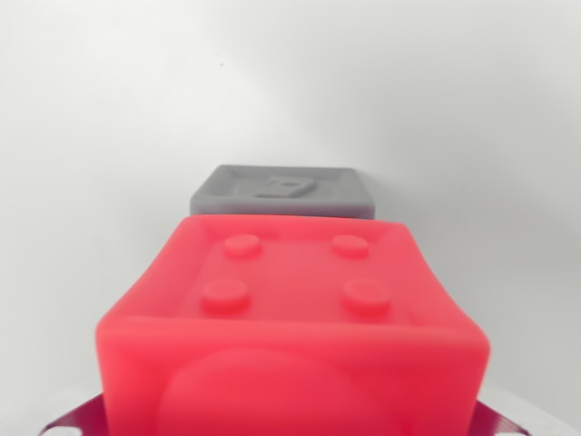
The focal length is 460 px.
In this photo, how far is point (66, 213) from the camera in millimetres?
187

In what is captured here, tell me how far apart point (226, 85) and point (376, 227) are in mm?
97

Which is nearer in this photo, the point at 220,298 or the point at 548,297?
the point at 220,298

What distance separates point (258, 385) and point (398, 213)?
0.427 feet

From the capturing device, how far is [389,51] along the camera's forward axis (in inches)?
6.65

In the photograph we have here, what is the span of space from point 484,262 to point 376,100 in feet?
0.27

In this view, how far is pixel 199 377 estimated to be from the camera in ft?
0.22

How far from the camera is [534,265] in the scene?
0.19m

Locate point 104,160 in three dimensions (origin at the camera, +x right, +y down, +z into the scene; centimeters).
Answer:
(-7.5, -2.3, 18.1)

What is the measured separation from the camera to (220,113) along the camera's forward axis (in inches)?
6.91

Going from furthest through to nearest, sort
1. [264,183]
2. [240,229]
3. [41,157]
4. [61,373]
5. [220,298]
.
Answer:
1. [61,373]
2. [41,157]
3. [264,183]
4. [240,229]
5. [220,298]

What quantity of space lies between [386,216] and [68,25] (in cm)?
13.9

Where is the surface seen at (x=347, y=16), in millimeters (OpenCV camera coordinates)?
(18, -73, 166)

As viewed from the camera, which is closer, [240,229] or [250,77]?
[240,229]

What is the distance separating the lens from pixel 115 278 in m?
0.20

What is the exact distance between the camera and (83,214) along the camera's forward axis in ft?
0.61

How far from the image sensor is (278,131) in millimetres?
177

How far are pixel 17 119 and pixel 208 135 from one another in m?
0.07

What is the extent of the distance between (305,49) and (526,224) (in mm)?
112

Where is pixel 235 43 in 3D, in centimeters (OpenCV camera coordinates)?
(-2.3, -6.4, 16.8)

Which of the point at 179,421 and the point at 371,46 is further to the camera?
the point at 371,46

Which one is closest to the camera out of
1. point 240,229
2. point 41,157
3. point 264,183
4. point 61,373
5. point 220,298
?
point 220,298

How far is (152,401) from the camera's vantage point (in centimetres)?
7.0
